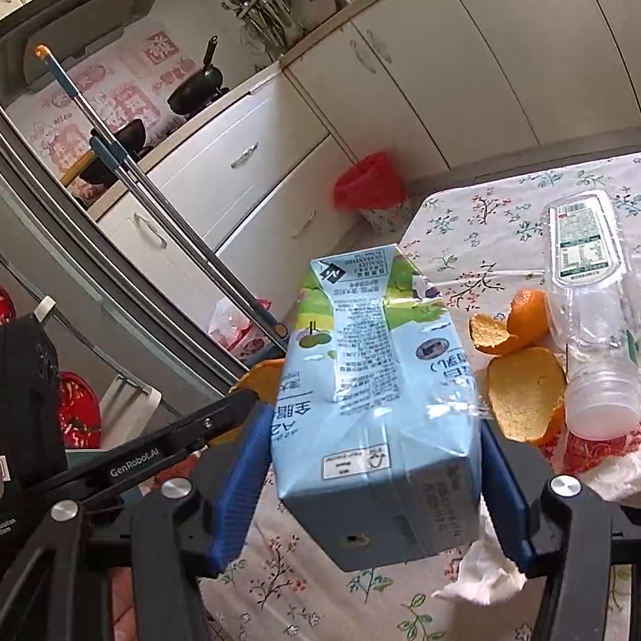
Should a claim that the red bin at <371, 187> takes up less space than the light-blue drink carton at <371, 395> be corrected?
yes
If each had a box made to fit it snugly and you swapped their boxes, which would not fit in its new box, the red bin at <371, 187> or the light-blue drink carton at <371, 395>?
the red bin
